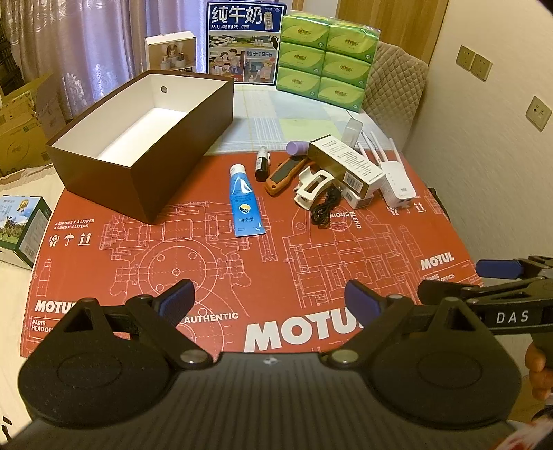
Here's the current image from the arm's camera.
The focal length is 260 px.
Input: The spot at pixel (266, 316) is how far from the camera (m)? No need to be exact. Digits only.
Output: 0.31
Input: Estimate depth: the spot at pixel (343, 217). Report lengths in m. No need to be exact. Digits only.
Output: 0.43
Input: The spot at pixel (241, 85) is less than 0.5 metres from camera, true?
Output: Nope.
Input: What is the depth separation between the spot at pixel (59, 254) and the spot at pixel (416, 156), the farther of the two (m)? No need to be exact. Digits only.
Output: 0.73
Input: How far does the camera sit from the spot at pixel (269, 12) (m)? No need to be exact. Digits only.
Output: 0.56
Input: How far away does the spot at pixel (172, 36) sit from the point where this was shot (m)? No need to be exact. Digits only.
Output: 0.54
